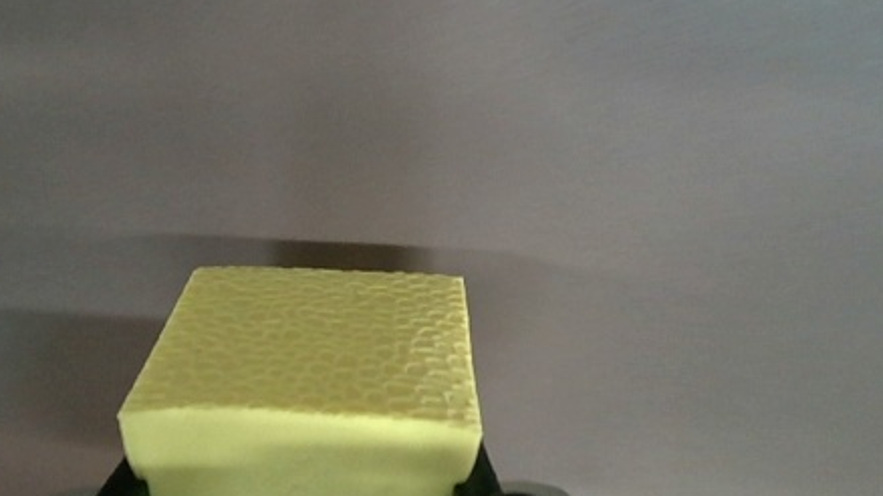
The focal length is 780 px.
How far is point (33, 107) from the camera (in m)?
0.193
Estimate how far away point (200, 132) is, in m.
0.191
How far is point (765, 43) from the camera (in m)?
0.176
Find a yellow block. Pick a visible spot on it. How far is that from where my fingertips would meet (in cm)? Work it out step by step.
Where the fingertips would meet: at (312, 440), depth ≈ 16.4 cm
Yellow block: at (299, 416), depth ≈ 11.9 cm
Forward = object depth - fingertip depth = 11.9 - 16.4 = -4.5 cm
Right of the fingertips ≈ 0.1 cm
Down from the fingertips ≈ -2.0 cm
Straight-line distance = √(forward² + right² + down²) = √((-4.5)² + 0.1² + (-2.0)²) = 4.9 cm
